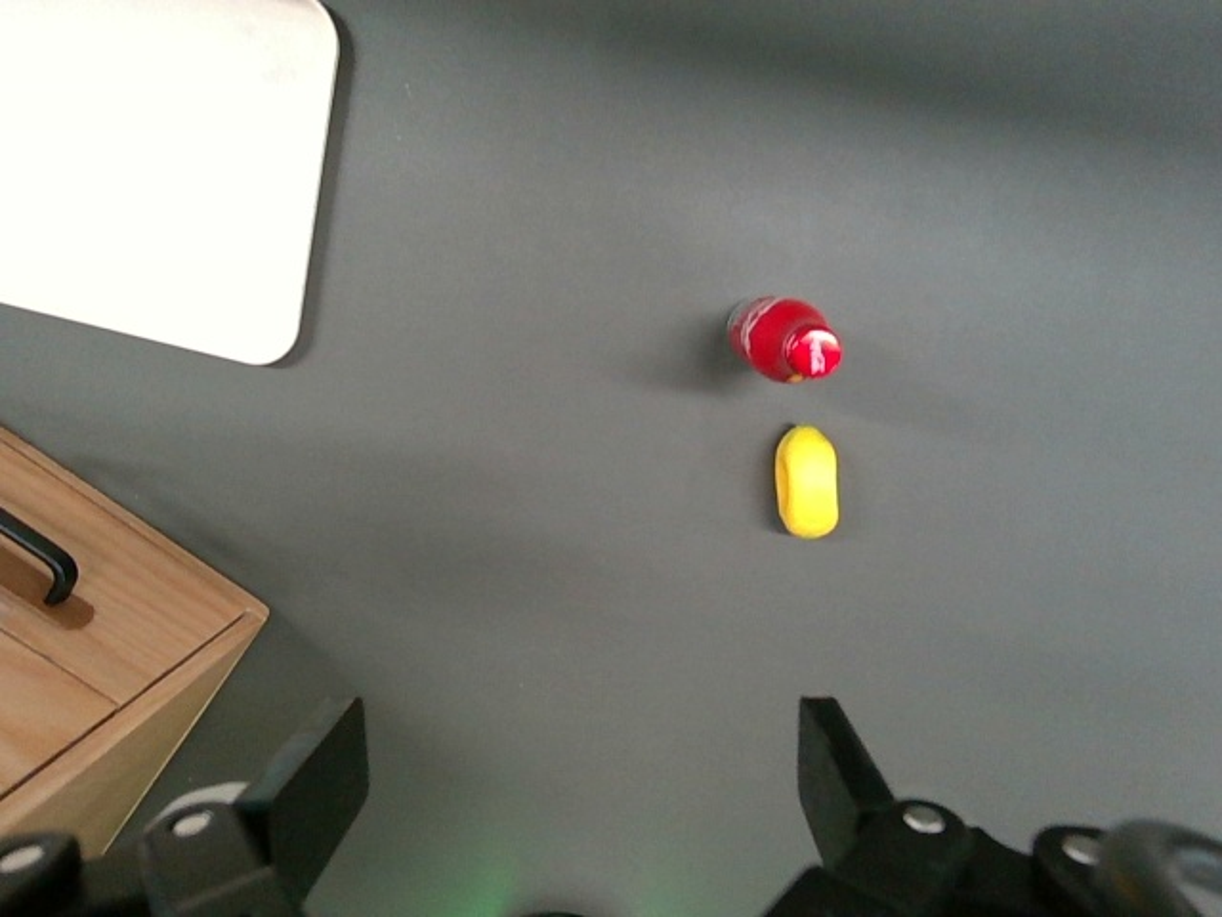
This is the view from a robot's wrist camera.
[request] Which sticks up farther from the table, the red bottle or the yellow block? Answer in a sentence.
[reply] Of the red bottle and the yellow block, the red bottle is taller.
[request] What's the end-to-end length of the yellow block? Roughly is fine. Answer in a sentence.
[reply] The span of the yellow block along its longest direction is 3 inches.
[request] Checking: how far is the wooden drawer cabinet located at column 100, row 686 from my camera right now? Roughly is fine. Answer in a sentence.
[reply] From where the picture was taken, the wooden drawer cabinet located at column 100, row 686 is about 18 inches away.
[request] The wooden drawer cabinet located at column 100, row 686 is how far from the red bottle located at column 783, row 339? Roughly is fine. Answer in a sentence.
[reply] The distance from the red bottle located at column 783, row 339 to the wooden drawer cabinet located at column 100, row 686 is 18 inches.
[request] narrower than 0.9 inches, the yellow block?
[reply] nope
